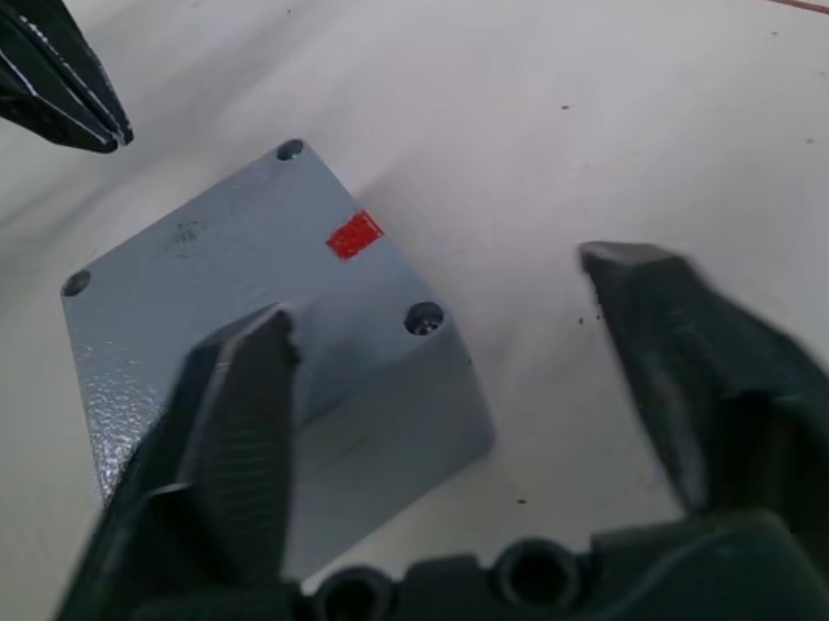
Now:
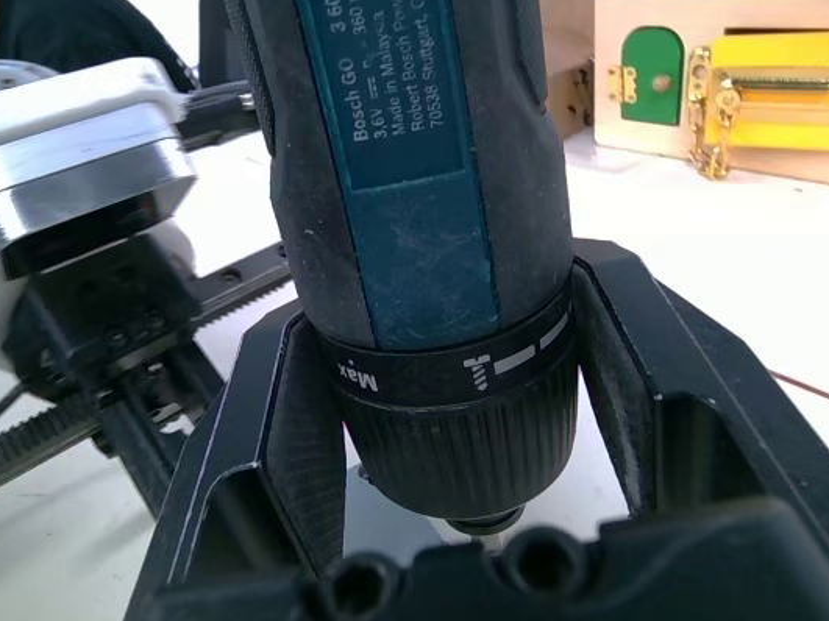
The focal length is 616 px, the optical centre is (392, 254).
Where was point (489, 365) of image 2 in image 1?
moved
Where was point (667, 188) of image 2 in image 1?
out of view
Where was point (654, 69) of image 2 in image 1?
out of view
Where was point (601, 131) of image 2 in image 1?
out of view
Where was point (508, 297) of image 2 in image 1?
moved
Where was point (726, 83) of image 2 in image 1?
out of view
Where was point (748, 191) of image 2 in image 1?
out of view
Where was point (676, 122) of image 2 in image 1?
out of view
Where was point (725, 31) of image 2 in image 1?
out of view
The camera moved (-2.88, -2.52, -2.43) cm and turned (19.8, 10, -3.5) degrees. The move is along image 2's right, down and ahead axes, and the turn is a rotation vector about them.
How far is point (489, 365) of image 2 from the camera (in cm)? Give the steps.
Same point in image 1: it moved, so can't triangulate
Depth by eye ≈ 7.2 cm
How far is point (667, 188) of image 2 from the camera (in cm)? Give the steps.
Same point in image 1: out of view, so can't triangulate
Depth by eye ≈ 39.4 cm
